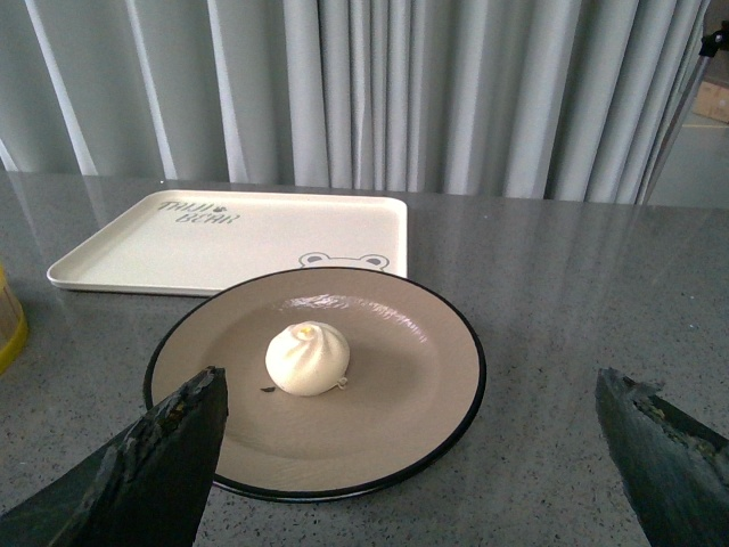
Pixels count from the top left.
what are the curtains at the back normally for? They're used to block light or screen off an area.
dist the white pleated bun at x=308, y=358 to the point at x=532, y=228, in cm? Around 42 cm
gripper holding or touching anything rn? no, doesn't look like it's holding anything
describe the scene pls A round plate with a dark rim sits on a speckled grey table, with a white pleated bun on it. Behind it is a cream rectangular tray with lettering and a bear outline, and something yellow is cut off at the left edge. Grey curtains hang in the background, and two dark gripper fingers show at the bottom corners.
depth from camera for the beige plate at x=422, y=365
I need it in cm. Around 33 cm
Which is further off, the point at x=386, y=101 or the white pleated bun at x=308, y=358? The point at x=386, y=101
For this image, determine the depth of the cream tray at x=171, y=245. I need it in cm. Around 55 cm
